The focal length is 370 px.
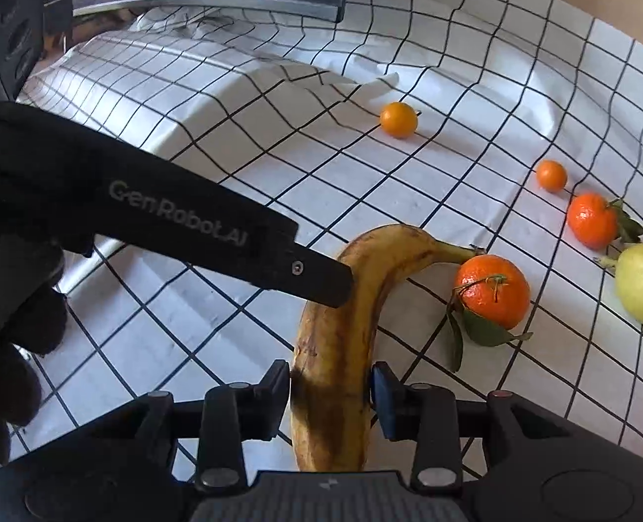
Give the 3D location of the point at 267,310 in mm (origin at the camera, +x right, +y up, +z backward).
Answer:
(-30, -28, -204)

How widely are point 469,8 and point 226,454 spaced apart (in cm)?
44.5

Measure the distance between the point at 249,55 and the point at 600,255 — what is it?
0.375m

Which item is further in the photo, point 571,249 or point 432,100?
point 432,100

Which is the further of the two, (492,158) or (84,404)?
(492,158)

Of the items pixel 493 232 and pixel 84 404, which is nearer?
pixel 84 404

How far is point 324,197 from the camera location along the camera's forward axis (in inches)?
10.39

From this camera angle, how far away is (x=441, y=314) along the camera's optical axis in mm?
204

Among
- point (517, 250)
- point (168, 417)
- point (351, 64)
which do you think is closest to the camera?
point (168, 417)

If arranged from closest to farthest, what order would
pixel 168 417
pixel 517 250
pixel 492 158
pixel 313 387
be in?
pixel 168 417
pixel 313 387
pixel 517 250
pixel 492 158

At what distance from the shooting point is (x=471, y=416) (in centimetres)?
8.0

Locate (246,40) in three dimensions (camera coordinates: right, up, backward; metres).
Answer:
(-0.104, 0.305, -0.434)

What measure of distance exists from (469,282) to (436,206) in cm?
9.4

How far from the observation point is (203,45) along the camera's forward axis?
348mm

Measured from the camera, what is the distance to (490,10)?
30.1cm

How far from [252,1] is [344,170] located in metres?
0.242

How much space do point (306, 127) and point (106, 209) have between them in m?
0.279

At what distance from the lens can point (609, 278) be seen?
0.735 ft

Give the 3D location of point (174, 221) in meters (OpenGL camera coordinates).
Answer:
(-0.032, 0.009, -0.075)

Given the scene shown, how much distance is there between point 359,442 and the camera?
11.1cm

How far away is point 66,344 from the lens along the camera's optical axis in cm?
18.1

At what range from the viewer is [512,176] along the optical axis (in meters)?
0.293

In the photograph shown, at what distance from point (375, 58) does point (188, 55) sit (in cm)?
20.4
